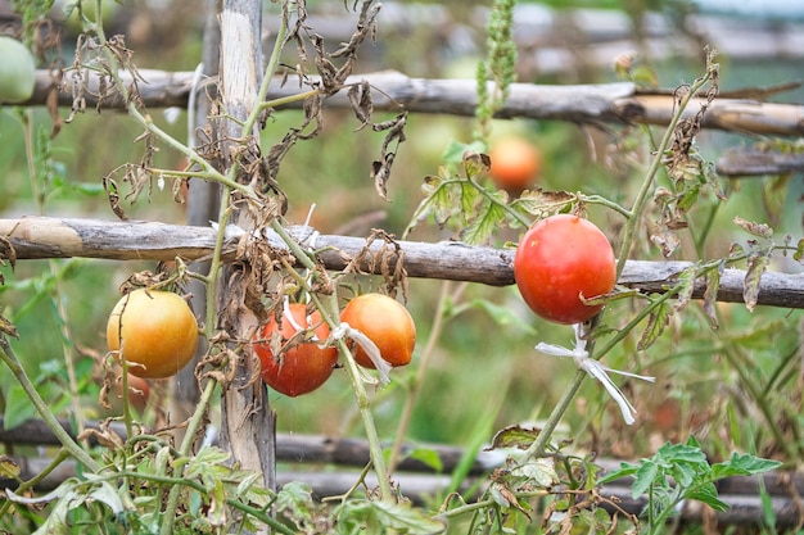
Give me the direct distance from the yellow-orange tomato at [153, 332] to the withered leaf at [754, 277]. 0.375 m
Estimate how far from the lens the surface at [236, 18] is. 1.107 m
Measure the straight-line distance from the tomato at [564, 268] to the green leaf at [742, 466]. 0.167 m
